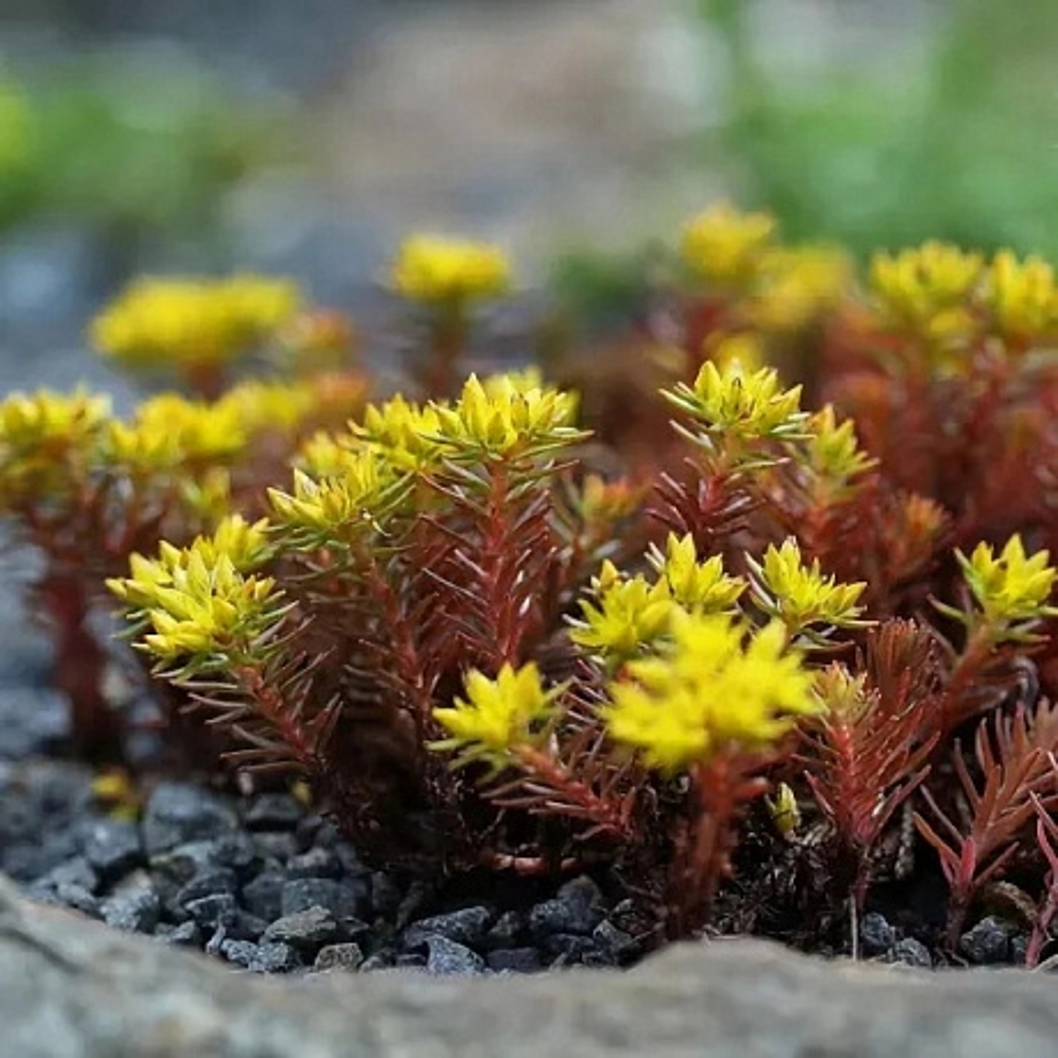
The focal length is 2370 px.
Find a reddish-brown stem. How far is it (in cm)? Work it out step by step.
Location: (81, 668)
Edges: (56, 571), (104, 760)
Apparent size = √((104 - 56)² + (760 - 571)²) = 195 px
True size ≈ 2.6 cm
Depth = focal length · true size / apparent size = 2370 · 2.6 / 195 = 31.6 cm
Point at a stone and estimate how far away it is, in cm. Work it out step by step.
Location: (185, 817)
Edges: (143, 822), (233, 810)
Apparent size = √((233 - 143)² + (822 - 810)²) = 91 px
True size ≈ 1.1 cm
Depth = focal length · true size / apparent size = 2370 · 1.1 / 91 = 28.6 cm
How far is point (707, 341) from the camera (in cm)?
35.2
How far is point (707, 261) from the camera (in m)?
0.349
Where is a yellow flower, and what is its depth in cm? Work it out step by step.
Location: (709, 693)
Edges: (606, 723), (801, 665)
Apparent size = √((801 - 606)² + (723 - 665)²) = 203 px
True size ≈ 1.9 cm
Depth = focal length · true size / apparent size = 2370 · 1.9 / 203 = 22.2 cm
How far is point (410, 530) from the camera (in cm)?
26.0
